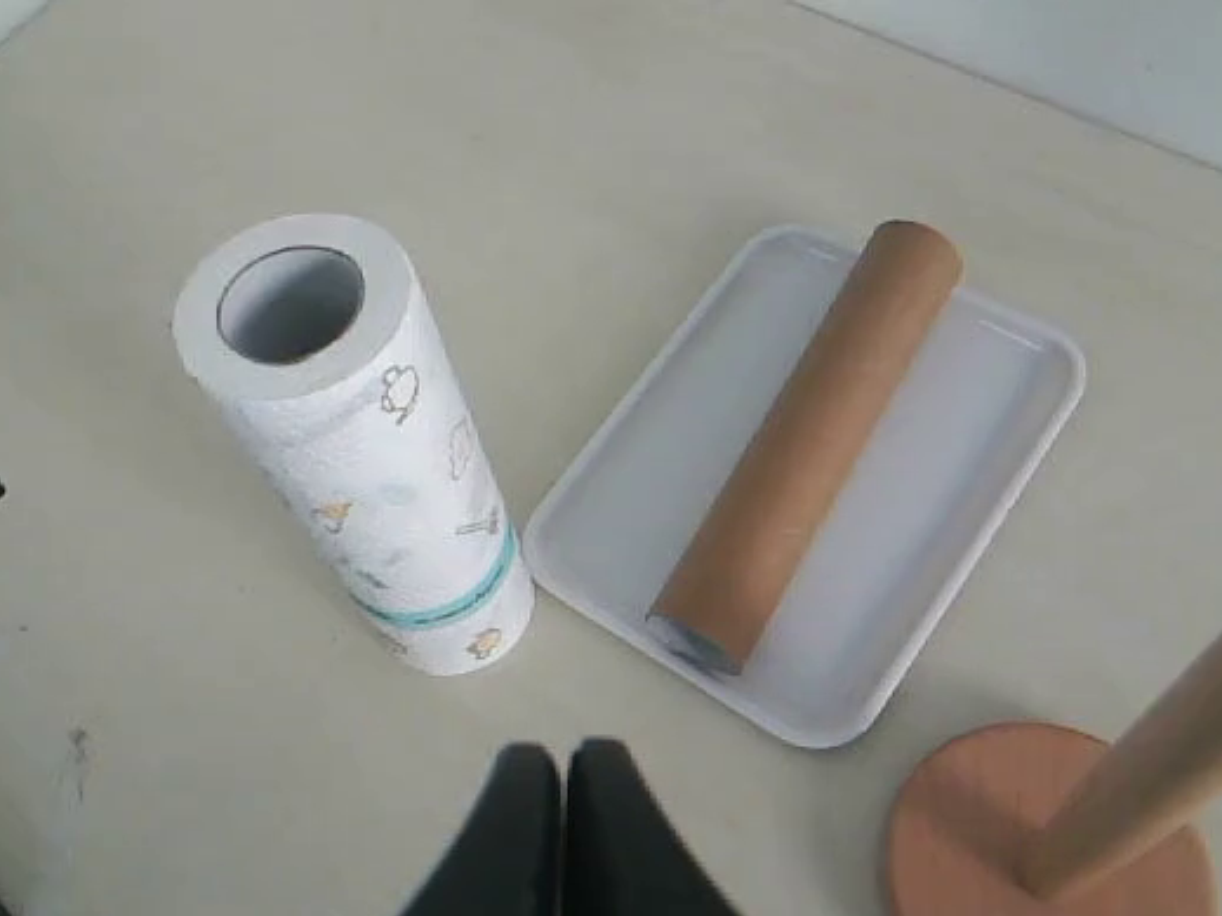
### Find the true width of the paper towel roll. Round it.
The paper towel roll: about 8 centimeters.

